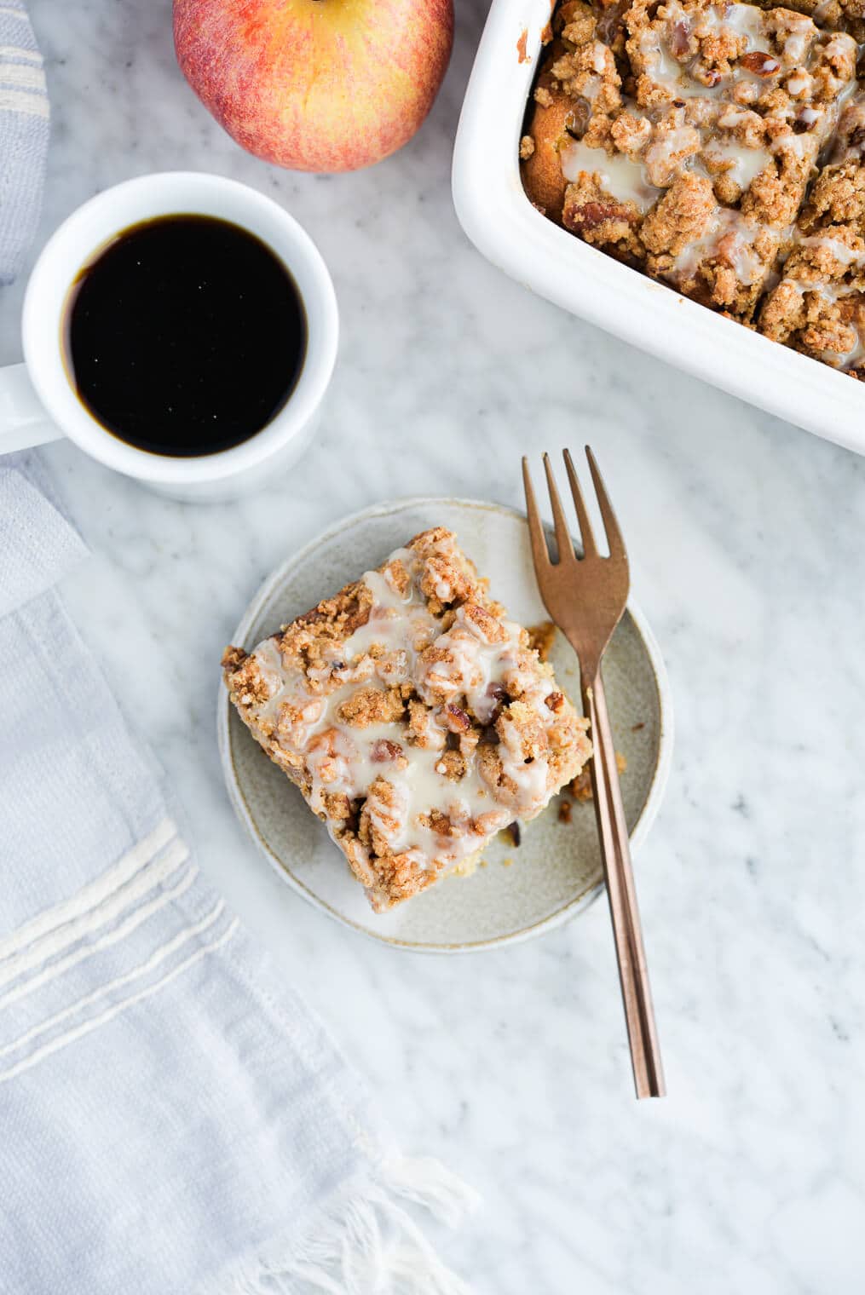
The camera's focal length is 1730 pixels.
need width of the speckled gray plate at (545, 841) 5.2in
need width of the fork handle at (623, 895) 0.3in
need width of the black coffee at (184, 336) 2.7in
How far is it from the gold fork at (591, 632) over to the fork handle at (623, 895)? 3.0in
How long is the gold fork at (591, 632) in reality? 7.4in
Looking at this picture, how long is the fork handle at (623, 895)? 4.8in
